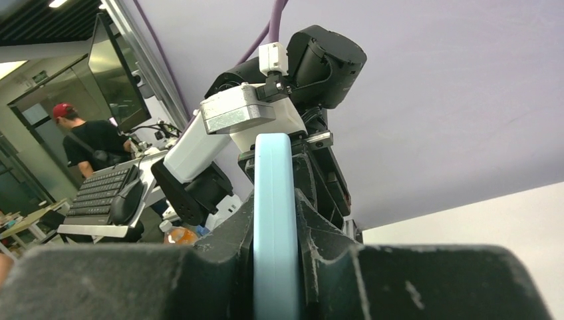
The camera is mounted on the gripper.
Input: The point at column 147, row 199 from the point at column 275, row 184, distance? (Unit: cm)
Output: 60.0
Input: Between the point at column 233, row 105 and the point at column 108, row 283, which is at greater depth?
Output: point at column 233, row 105
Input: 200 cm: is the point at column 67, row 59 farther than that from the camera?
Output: yes
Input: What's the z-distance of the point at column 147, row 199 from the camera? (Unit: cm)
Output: 61.9
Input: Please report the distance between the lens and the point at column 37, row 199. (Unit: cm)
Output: 468.5
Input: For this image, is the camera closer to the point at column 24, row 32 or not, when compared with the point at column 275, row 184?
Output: no
